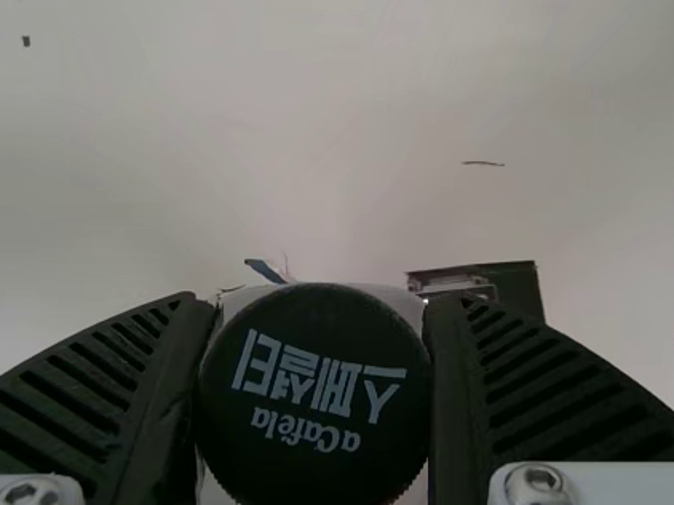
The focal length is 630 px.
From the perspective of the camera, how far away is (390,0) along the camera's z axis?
365 millimetres

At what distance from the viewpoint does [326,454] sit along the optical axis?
96 millimetres

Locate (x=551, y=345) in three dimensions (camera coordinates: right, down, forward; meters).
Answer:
(0.036, 0.015, 0.101)

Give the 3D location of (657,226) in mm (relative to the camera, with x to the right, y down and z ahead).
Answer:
(182, -15, 346)

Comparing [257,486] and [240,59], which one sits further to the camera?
[240,59]

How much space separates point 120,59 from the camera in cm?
34.7

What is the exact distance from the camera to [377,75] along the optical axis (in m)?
0.354

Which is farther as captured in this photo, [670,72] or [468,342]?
[670,72]

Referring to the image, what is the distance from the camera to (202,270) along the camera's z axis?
1.068 ft

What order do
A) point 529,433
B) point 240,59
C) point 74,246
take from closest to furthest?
1. point 529,433
2. point 74,246
3. point 240,59

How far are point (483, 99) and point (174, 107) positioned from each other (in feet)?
0.568

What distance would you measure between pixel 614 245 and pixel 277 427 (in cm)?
29.7

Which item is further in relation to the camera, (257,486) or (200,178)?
(200,178)

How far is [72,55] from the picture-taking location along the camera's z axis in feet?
1.135

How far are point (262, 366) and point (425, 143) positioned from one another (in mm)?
269

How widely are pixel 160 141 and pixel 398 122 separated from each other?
5.13 inches

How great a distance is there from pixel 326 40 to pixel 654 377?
26.0 cm

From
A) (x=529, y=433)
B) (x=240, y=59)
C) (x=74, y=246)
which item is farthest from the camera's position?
(x=240, y=59)

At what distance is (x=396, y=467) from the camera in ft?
0.316

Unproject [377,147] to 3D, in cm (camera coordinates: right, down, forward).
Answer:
(2.3, -5.8, 34.5)

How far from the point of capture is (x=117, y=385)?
95 mm

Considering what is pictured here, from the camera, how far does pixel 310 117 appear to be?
34.7 cm

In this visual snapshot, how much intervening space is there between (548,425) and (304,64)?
11.89 inches
